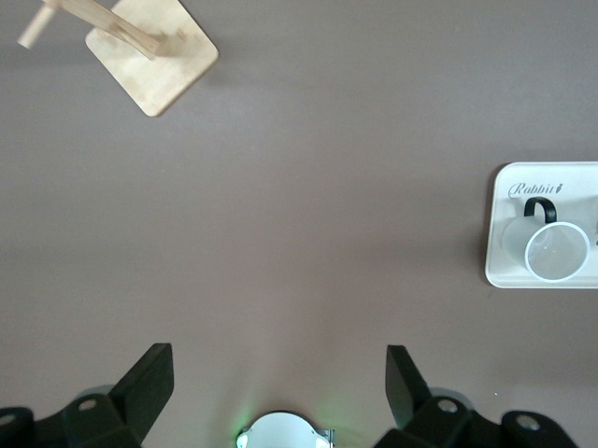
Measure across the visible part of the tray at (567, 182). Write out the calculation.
Actual size ~ 22.3 cm
Edge pixels: (541, 162), (541, 287)
Size in pixels = 287 - 162 = 125 px
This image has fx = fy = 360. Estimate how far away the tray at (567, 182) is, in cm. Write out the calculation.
Depth = focal length * actual size / size in pixels = 360 * 22.3 / 125 = 64.2 cm
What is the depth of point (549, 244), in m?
0.63
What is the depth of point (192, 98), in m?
0.60
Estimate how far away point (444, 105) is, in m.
0.59
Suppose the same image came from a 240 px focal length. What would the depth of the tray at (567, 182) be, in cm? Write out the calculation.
Depth = focal length * actual size / size in pixels = 240 * 22.3 / 125 = 42.8 cm
